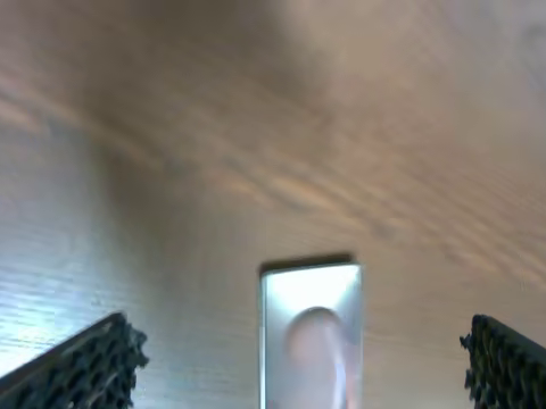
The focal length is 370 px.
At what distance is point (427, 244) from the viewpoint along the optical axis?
0.313m

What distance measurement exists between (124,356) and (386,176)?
0.245 metres

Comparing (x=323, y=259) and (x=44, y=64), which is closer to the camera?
(x=44, y=64)

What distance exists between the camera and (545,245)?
38.6 centimetres

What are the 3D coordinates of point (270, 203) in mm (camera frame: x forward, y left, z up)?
(254, 1, 0)

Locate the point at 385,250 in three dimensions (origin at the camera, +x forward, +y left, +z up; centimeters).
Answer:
(29.5, -9.2, -3.8)

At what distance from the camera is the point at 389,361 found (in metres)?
0.300

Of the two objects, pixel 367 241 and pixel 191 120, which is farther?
pixel 367 241

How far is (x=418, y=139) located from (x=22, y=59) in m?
0.271

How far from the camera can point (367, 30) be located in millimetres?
280

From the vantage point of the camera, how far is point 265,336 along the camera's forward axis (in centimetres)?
25.4

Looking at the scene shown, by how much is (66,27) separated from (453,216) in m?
0.316

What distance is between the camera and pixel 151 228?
22.5cm

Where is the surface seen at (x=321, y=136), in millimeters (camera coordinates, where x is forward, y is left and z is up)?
(267, -36, 49)

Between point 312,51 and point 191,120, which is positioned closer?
point 191,120

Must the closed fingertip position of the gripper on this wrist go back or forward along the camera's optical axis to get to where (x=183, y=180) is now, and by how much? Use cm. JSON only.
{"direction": "forward", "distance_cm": 13.6}

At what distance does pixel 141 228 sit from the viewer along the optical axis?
223mm

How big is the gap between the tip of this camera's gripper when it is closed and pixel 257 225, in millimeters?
158

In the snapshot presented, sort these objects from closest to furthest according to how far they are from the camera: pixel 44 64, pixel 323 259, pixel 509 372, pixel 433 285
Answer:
pixel 509 372 < pixel 44 64 < pixel 323 259 < pixel 433 285

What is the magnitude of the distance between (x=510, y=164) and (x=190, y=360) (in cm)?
34.7

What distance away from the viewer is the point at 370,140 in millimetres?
284

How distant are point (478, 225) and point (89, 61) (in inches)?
13.34

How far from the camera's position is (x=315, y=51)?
263mm

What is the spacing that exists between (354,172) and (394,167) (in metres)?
0.040

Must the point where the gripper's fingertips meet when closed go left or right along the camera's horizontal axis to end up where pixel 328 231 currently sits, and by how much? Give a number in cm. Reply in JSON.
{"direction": "right", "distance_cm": 3.2}

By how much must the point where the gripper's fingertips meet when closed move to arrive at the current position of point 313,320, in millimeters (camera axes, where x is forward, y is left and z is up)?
(169, -20, -50)

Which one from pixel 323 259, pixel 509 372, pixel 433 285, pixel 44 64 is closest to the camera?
pixel 509 372
